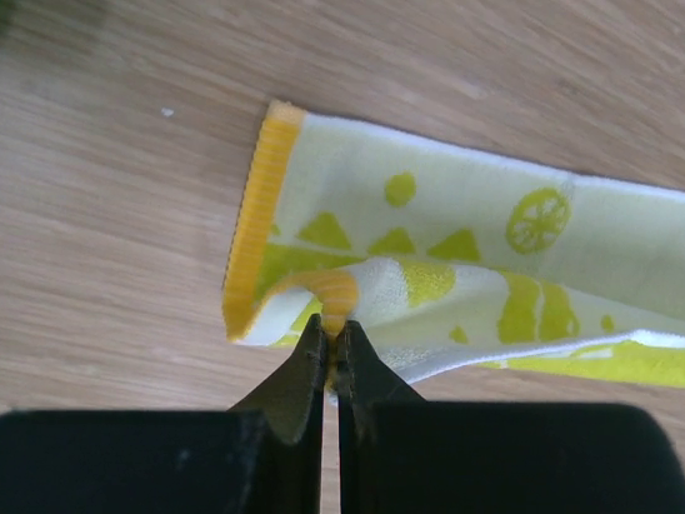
What's the camera depth reading for the spot at (511, 159) in centimetres? A rough figure will do.
Approx. 22 centimeters.
What's the camera depth reading for the spot at (250, 111) in centimetres? A rough figure will do.
Approx. 19 centimeters.
What's the camera depth reading for the spot at (566, 308) in centimetres? A rough figure will do.
Approx. 25 centimeters.
What's the camera depth reading for the spot at (80, 120) in centimetres? A rough figure will do.
Approx. 18 centimeters.
